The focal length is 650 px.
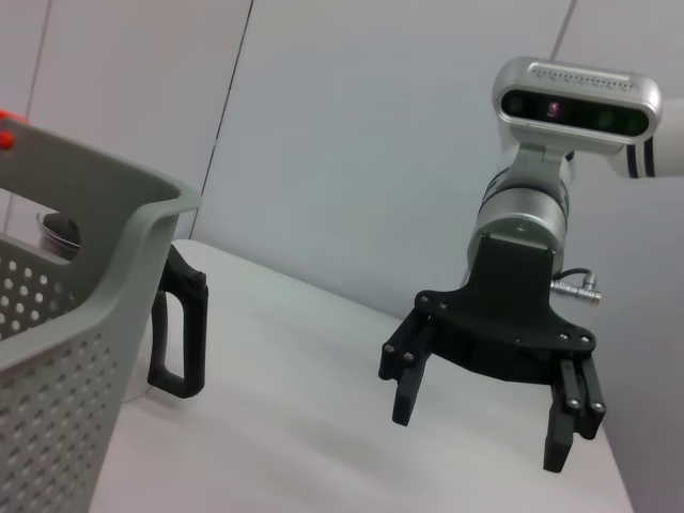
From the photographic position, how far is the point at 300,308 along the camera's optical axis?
81.4cm

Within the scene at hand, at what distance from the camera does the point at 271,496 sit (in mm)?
431

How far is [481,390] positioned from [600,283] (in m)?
0.226

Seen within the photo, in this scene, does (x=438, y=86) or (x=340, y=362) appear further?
(x=438, y=86)

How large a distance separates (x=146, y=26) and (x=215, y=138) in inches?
10.43

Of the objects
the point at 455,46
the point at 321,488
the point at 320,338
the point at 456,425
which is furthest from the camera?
the point at 455,46

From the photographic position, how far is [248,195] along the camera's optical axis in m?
0.927

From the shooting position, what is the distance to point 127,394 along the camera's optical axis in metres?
0.489

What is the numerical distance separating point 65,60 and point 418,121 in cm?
44.3

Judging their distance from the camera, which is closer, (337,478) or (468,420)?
(337,478)

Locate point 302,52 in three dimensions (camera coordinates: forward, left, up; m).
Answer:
(0.870, 0.043, 0.277)

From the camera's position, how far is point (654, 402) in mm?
842

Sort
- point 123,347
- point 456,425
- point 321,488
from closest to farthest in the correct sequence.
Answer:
point 123,347
point 321,488
point 456,425

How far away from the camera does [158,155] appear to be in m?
0.780

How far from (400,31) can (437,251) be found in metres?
0.289

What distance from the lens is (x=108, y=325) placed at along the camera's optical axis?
0.256 meters

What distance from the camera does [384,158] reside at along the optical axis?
34.23 inches

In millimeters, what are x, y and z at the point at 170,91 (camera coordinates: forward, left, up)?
(750, 189, 195)

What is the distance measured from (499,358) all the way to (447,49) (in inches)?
22.43

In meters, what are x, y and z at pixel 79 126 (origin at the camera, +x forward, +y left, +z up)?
(0.616, 0.240, 0.126)

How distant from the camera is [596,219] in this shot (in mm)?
818

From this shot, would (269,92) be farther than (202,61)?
Yes

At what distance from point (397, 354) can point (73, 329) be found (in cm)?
18.9
